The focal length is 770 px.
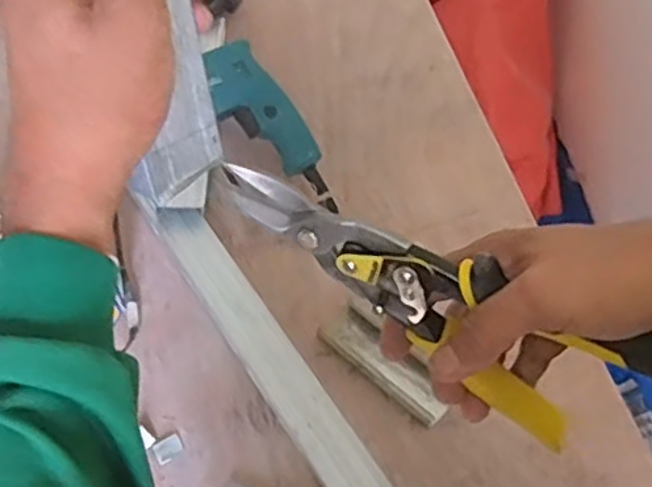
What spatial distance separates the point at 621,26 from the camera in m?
1.35

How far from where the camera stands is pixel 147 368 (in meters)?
0.77

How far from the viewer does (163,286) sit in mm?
812

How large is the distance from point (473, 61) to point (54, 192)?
1330 millimetres

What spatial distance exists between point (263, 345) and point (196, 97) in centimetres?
40.8

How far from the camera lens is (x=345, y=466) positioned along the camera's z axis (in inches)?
27.77

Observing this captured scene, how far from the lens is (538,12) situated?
1.54 metres

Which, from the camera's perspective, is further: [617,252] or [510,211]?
[510,211]

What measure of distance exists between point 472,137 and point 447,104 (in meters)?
0.07

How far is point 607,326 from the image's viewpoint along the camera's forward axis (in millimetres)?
345

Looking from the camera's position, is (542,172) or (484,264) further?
(542,172)

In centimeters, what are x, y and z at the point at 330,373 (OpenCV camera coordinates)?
(0.4, 12.8, 75.9)

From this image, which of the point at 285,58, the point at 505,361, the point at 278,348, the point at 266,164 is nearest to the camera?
the point at 505,361

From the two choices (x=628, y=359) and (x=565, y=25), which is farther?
(x=565, y=25)

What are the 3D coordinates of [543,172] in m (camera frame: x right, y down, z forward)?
(0.455, -0.149, 1.613)

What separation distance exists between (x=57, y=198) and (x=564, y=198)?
1.49 meters

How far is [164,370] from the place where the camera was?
767 mm

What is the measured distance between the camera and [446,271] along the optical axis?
1.248ft

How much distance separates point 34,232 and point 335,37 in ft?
2.52

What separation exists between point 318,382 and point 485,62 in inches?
38.42

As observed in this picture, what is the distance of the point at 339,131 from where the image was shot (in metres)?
0.92

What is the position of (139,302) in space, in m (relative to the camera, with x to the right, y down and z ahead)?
(-0.193, 0.061, 0.795)

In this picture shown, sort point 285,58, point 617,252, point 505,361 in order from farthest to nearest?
1. point 285,58
2. point 505,361
3. point 617,252
